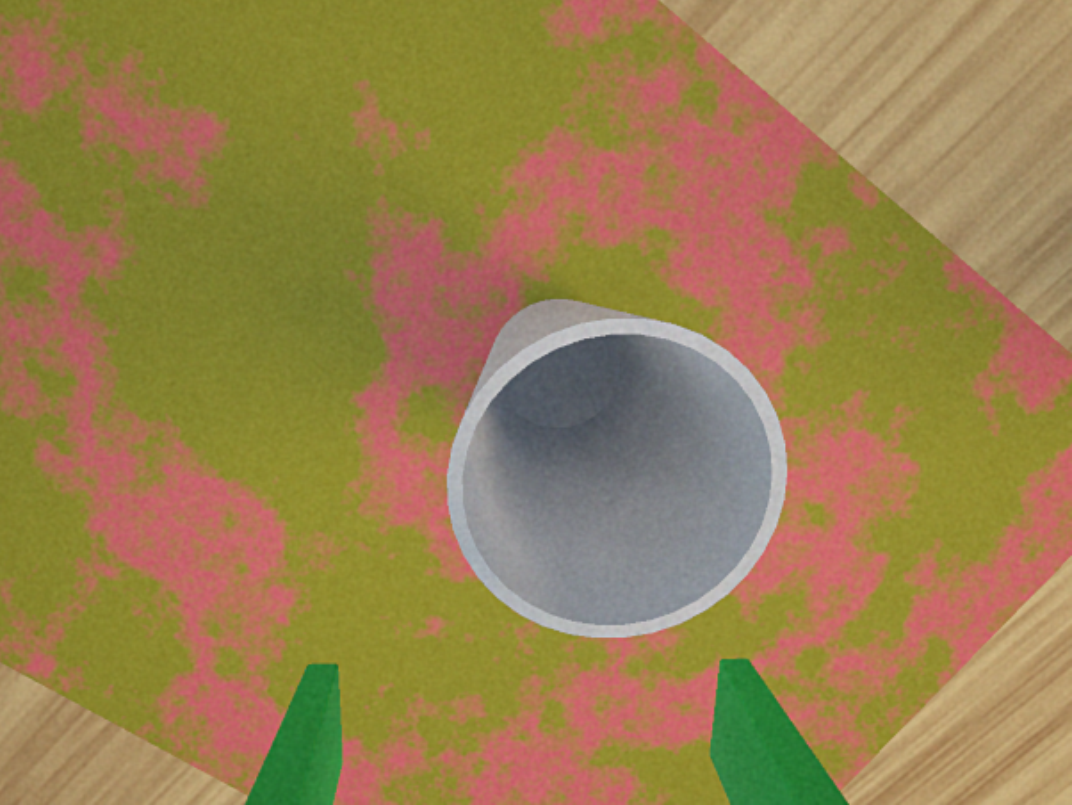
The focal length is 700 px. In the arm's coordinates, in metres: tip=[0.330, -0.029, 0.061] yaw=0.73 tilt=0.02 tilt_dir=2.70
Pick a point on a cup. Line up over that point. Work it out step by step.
Cup: at (613, 471)
Where the gripper would land: (519, 613)
Gap right in the picture ≈ 0.031 m
Gap up in the picture ≈ 0.007 m
Picture right, in the arm's axes = (cos(yaw), sin(yaw)) = (cos(0.73), sin(0.73)) = (0.745, 0.667)
Picture up, in the arm's axes = (-sin(yaw), cos(yaw)) = (-0.667, 0.745)
Move = gap right · picture right + gap up · picture up = 0.031 · (0.745, 0.667) + 0.007 · (-0.667, 0.745) = (0.018, 0.026) m
Target = tip + move = (0.330, -0.029) + (0.018, 0.026) = (0.348, -0.003) m
Length of the move = √(0.018² + 0.026²) = 0.032 m
Lined up before the move (within 0.02 m)? 0.032 ≥ 0.02, so no
